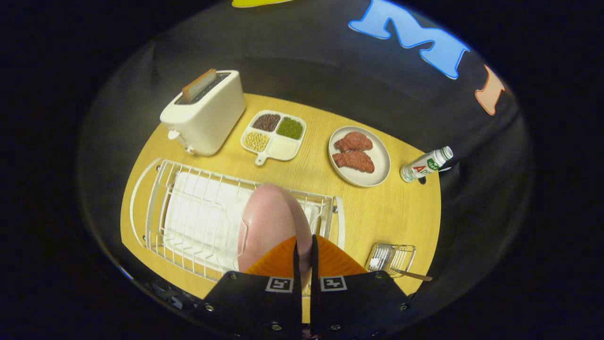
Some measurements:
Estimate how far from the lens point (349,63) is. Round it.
around 30 centimeters
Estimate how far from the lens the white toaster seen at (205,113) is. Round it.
around 23 centimeters
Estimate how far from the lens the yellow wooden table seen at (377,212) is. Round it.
around 37 centimeters
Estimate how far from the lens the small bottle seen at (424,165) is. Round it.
around 33 centimeters
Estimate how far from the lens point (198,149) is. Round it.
around 29 centimeters
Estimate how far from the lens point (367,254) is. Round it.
around 32 centimeters
